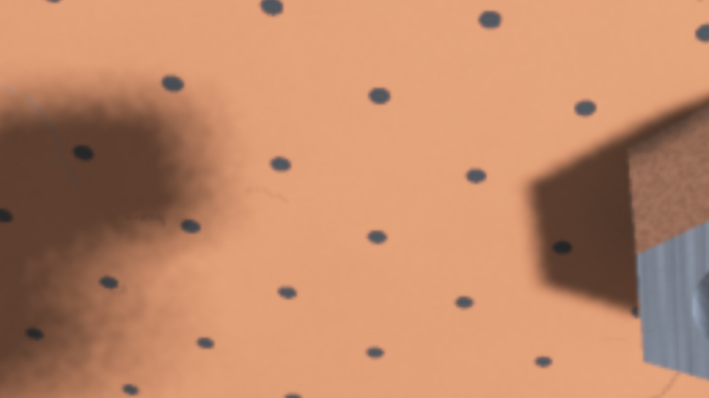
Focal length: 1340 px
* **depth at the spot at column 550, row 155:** 18 cm.
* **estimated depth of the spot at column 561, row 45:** 17 cm.
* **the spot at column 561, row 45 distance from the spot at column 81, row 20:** 6 cm.
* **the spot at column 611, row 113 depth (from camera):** 18 cm.
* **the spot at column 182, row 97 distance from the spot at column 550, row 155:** 5 cm.
